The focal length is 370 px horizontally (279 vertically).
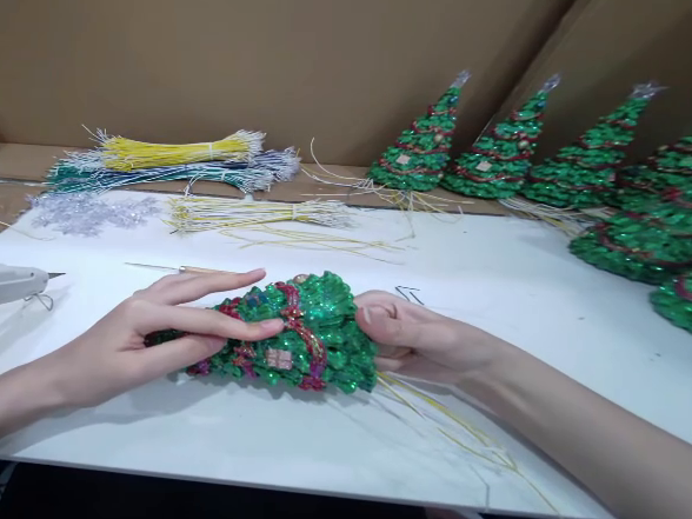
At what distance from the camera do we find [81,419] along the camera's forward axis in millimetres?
194

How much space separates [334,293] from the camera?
243mm

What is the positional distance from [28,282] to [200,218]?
0.741 ft

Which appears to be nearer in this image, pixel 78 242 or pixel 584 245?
pixel 78 242

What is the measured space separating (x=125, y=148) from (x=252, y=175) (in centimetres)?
18.9

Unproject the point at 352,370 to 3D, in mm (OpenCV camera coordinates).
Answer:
(2, 83, 228)

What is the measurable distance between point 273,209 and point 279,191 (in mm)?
87

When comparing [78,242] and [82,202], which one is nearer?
[78,242]

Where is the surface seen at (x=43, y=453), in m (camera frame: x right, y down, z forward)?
(-0.169, 0.154, 0.174)

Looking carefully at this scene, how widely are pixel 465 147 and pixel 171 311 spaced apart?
615 millimetres

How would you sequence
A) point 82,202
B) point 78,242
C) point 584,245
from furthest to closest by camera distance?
1. point 584,245
2. point 82,202
3. point 78,242

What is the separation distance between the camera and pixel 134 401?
217 millimetres

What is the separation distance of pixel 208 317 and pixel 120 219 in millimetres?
278

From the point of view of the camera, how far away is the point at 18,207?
0.34 m

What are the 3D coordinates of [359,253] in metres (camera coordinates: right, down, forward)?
(0.013, -0.010, 0.443)

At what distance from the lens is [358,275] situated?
40.8 cm

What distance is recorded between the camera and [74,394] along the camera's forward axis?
15.5 centimetres

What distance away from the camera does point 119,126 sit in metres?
0.52

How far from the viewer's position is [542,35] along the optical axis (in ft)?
1.92

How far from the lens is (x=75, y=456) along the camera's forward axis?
0.18 m

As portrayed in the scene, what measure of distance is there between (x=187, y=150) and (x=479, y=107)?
42.9 centimetres

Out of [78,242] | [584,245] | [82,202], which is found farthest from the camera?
[584,245]
